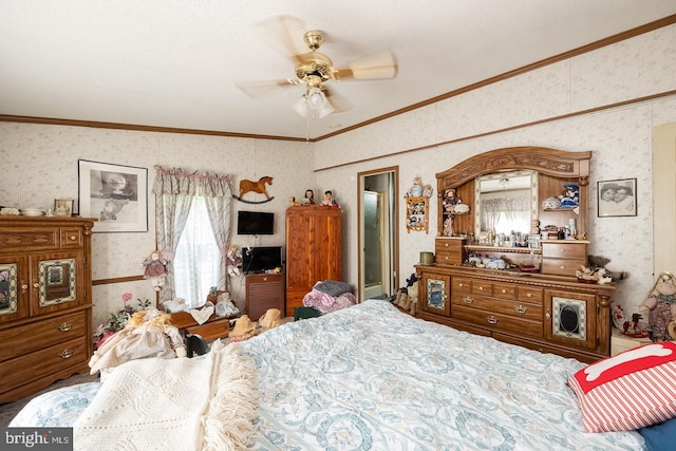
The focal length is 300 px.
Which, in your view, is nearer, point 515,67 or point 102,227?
point 515,67

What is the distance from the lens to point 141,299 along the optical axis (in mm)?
3979

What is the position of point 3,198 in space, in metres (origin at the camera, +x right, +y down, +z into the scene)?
(-3.57, -0.29, 3.25)

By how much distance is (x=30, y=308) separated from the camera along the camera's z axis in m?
2.69

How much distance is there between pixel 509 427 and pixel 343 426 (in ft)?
1.93

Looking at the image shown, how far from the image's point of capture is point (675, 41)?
2092 millimetres

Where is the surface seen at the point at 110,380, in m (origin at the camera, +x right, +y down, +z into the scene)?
(-0.93, 0.63, 1.24)

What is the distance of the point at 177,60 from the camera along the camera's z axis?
2.41m

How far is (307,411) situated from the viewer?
1.19m

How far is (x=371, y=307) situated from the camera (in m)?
2.42

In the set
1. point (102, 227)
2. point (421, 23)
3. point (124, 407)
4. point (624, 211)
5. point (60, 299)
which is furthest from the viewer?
point (102, 227)

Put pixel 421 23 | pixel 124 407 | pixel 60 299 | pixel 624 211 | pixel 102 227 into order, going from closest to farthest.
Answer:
pixel 124 407, pixel 421 23, pixel 624 211, pixel 60 299, pixel 102 227

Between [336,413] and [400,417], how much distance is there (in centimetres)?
24

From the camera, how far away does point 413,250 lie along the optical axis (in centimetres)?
391

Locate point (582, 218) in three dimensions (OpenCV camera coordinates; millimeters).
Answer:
(2044, -62, 2543)

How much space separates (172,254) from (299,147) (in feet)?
8.26

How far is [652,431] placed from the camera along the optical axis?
3.19ft

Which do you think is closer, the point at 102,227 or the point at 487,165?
the point at 487,165

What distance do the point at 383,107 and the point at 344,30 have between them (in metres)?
1.61

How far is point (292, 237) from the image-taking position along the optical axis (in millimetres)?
4531

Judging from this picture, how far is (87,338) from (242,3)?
3.41m

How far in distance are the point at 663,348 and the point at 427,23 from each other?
6.92 feet

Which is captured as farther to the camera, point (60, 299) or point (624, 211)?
point (60, 299)
